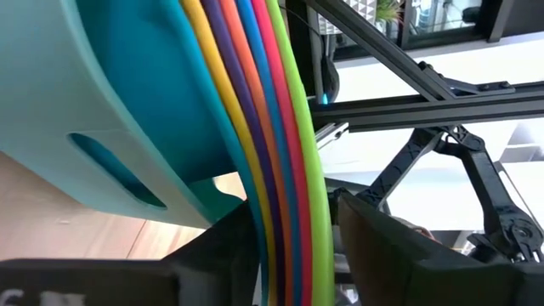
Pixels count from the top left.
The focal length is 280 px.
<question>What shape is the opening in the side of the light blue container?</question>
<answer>A long, rounded slot</answer>
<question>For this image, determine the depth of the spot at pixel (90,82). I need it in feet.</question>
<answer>Around 0.2 ft.</answer>
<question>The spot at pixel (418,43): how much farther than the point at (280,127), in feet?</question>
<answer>Around 9.6 ft.</answer>
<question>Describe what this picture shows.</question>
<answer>A black gripper is close to a row of curved, brightly coloured plastic edges beside a light blue container, with black metal bars and a jointed arm in the background.</answer>
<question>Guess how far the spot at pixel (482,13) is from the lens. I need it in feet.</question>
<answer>Around 8.5 ft.</answer>
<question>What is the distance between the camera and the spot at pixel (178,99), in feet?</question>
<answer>Around 0.3 ft.</answer>
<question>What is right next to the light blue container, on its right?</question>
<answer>A row of multicoloured curved edges</answer>
